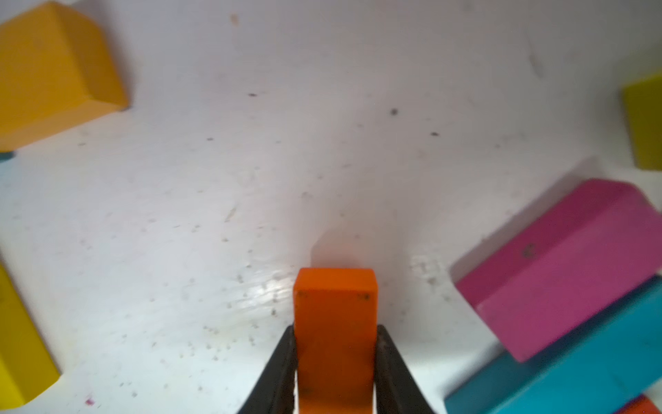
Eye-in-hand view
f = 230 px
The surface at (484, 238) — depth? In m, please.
0.091 m.

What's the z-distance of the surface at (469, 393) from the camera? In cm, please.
9.9 cm.

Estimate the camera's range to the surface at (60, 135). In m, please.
0.093 m.

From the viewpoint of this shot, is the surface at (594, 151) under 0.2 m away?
Yes.

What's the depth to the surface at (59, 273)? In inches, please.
4.2 in.

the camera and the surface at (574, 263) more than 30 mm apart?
Yes.

